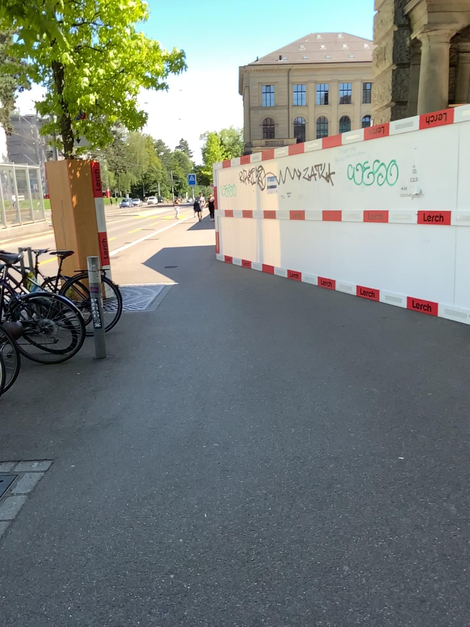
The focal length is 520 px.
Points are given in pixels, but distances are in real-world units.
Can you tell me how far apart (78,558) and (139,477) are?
632mm

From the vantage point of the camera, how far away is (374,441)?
9.89 feet

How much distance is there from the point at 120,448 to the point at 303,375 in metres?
1.63

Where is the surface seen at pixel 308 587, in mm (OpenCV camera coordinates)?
(269, 1023, 1936)

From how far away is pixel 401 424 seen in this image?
3.21m

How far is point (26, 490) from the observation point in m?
2.72

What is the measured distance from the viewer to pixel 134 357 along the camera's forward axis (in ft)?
15.6

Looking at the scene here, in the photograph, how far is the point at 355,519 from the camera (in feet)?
7.59

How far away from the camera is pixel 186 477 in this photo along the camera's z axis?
8.98 feet

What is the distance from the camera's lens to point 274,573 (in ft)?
6.63

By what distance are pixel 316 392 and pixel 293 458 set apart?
0.98 m

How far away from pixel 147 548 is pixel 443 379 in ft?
8.52

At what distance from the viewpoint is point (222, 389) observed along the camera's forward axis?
12.9 ft

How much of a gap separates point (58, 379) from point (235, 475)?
215 cm

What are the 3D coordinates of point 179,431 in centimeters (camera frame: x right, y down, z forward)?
(-36, 75, 329)

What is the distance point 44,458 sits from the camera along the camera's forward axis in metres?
3.05

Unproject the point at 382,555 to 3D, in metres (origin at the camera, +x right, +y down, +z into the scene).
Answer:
(0.58, 0.97, 2.08)

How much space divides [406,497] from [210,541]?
0.94 meters
